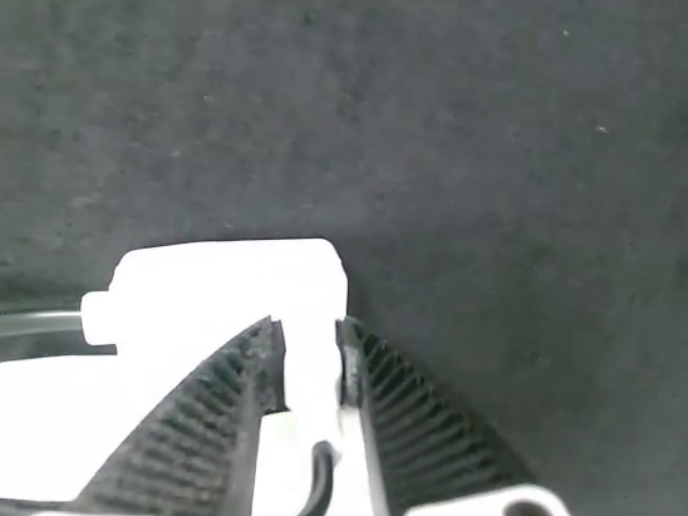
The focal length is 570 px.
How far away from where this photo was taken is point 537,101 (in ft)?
0.461

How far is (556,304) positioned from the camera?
0.167 m

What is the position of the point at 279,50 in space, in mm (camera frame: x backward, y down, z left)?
(-127, -46, 14)

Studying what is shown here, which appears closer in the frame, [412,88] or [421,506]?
[421,506]

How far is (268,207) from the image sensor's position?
0.465 feet

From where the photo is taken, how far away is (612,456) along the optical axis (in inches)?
7.61

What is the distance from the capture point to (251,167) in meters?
0.135

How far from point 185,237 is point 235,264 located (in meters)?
0.015

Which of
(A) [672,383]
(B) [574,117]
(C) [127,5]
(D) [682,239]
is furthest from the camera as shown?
(A) [672,383]

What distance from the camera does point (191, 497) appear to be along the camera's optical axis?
8.2 centimetres

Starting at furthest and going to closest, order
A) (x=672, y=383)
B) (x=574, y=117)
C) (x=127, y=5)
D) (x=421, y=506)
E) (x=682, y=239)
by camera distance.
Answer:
(x=672, y=383) > (x=682, y=239) > (x=574, y=117) > (x=127, y=5) > (x=421, y=506)

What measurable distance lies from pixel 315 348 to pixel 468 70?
0.074 m

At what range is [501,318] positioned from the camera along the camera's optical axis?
0.545ft

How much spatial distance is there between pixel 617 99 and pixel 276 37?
0.280 feet

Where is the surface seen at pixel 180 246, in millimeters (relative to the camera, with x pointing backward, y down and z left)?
(-142, -3, 41)

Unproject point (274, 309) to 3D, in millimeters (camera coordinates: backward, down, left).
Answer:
(-137, 12, 17)

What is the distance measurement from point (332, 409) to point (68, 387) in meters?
0.069

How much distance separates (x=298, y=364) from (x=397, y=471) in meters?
0.038

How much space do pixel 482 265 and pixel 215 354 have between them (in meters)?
0.081

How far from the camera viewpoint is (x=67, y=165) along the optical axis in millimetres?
130

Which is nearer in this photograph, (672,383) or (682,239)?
(682,239)

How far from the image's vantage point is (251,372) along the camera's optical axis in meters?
0.108

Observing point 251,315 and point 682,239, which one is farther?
point 682,239
